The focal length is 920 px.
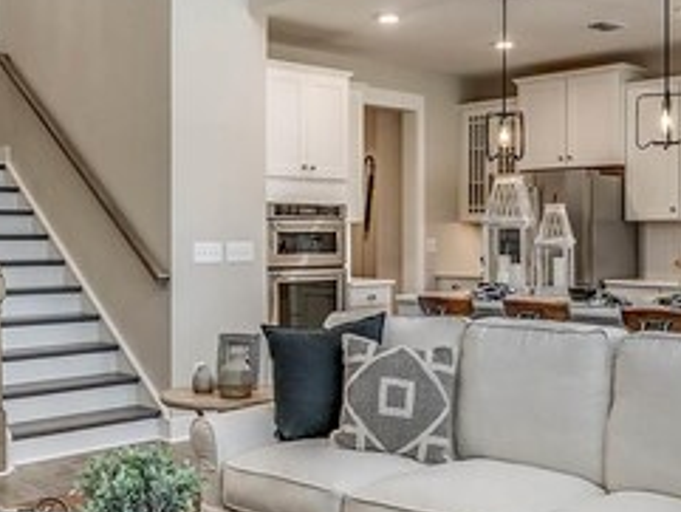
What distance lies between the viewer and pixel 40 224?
692 cm

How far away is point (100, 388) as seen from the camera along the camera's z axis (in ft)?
19.0

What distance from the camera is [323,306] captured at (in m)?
6.74

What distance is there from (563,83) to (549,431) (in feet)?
17.4

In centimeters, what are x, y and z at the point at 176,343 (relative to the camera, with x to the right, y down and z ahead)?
(-103, 53, 572)

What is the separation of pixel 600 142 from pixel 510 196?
222 cm

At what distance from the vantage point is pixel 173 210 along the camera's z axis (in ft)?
18.6

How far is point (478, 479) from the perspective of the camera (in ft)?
9.51

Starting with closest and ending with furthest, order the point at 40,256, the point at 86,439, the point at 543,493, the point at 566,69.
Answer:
the point at 543,493 → the point at 86,439 → the point at 40,256 → the point at 566,69

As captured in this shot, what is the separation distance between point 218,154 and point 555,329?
3199 mm

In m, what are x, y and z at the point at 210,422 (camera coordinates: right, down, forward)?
(-0.49, 0.62, 3.46)

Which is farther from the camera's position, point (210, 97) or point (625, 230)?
point (625, 230)

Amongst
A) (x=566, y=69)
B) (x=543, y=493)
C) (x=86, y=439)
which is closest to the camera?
(x=543, y=493)

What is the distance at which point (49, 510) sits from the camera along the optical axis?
2607 millimetres

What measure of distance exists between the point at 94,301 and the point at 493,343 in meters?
3.79

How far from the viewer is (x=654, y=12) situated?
627cm

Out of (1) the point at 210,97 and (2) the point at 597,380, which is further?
(1) the point at 210,97

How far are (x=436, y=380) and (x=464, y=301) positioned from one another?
1.94 meters

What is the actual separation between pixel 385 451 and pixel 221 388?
86cm

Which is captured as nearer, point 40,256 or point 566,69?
point 40,256

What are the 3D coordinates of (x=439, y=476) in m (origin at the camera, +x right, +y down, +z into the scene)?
(0.31, 0.69, 2.95)

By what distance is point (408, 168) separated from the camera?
8588mm

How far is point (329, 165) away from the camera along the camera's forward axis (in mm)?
6824
